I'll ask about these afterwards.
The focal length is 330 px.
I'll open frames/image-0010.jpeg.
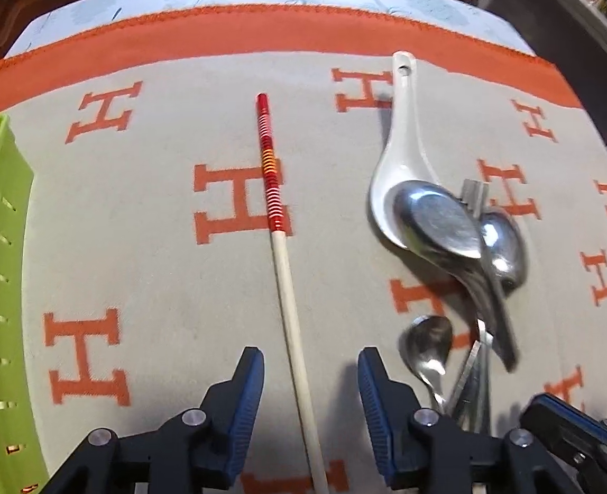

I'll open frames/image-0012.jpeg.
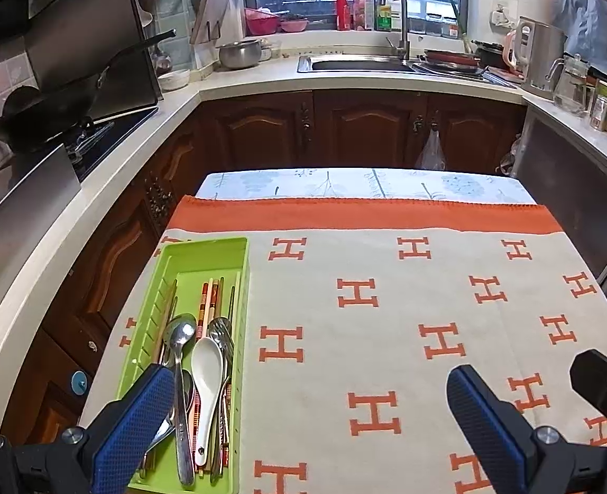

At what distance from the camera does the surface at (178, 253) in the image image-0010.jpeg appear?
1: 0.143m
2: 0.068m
1: 0.143m
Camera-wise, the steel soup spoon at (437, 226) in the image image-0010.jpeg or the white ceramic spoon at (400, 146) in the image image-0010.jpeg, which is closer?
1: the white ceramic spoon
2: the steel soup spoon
2: the steel soup spoon
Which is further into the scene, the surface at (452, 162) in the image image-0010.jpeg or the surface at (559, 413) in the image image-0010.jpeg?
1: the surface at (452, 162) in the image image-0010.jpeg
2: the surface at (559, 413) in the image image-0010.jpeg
1: the surface at (452, 162) in the image image-0010.jpeg
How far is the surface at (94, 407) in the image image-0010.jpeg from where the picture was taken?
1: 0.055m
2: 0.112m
2: 0.112m
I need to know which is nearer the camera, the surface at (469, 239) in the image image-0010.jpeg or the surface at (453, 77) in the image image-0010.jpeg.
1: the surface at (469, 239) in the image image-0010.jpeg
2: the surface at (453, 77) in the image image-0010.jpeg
1: the surface at (469, 239) in the image image-0010.jpeg
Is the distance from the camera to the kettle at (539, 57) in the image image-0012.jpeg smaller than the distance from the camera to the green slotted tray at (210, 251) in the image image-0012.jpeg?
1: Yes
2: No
2: No
